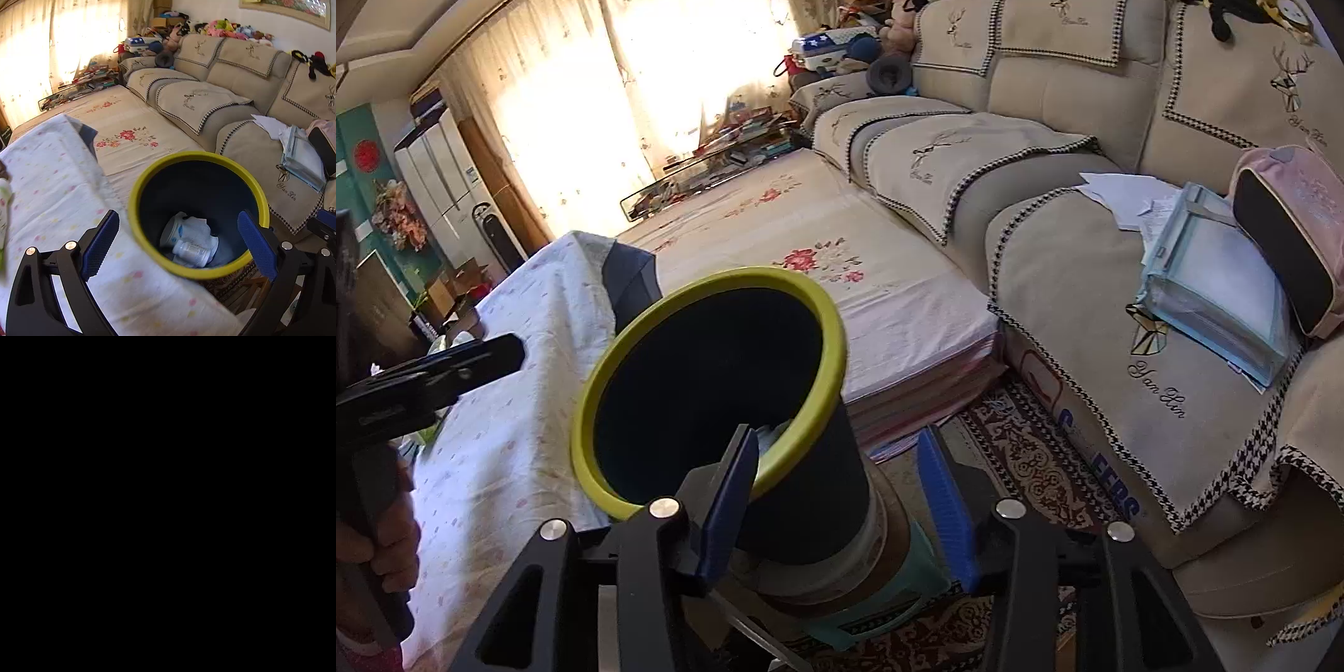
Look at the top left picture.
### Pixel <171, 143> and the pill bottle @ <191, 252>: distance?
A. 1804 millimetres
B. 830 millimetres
B.

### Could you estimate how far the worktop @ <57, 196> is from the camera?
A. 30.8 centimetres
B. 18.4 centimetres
B.

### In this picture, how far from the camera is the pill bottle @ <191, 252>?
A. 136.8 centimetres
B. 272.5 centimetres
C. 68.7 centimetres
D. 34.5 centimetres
D.

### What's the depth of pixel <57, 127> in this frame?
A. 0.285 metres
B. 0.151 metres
A.

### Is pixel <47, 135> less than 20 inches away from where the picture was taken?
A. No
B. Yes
B.

